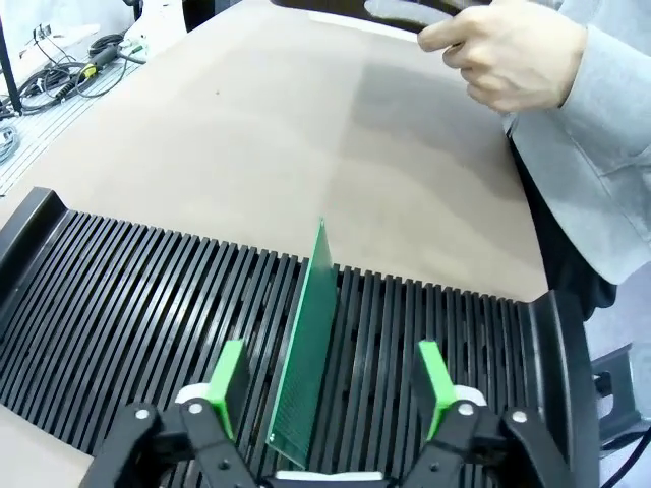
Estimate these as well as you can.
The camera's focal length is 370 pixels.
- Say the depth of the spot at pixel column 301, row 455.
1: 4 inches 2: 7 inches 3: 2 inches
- 2: 7 inches
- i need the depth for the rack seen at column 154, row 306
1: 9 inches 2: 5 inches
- 1: 9 inches
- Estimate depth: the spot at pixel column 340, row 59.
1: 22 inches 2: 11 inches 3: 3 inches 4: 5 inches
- 1: 22 inches
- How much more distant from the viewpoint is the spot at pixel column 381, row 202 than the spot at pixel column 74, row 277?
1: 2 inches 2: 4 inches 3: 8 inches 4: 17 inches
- 2: 4 inches
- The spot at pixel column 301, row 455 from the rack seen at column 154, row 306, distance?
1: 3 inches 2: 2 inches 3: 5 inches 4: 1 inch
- 3: 5 inches
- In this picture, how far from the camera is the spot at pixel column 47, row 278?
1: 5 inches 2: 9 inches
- 2: 9 inches
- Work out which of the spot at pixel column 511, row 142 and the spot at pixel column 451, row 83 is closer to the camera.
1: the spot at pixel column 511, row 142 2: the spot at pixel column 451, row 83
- 1: the spot at pixel column 511, row 142
